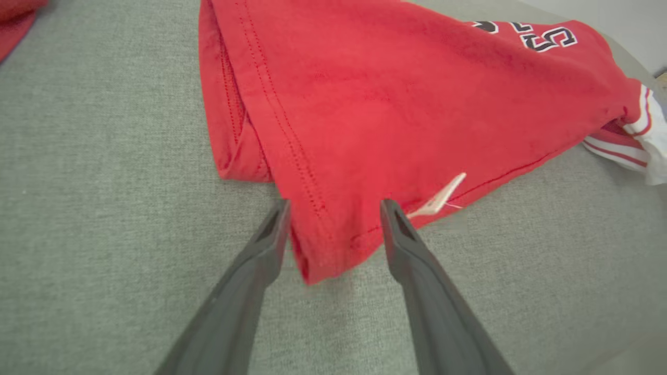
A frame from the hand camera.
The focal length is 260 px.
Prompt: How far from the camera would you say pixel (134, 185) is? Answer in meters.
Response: The camera is 0.109 m from pixel (134, 185).

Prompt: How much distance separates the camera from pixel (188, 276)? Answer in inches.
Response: 4.1 in.

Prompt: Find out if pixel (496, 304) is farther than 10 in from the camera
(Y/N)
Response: N.

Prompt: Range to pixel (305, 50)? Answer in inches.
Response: 5.7 in.

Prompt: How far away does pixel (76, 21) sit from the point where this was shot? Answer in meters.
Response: 0.139 m from the camera.

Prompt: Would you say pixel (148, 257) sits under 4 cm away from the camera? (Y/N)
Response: N.

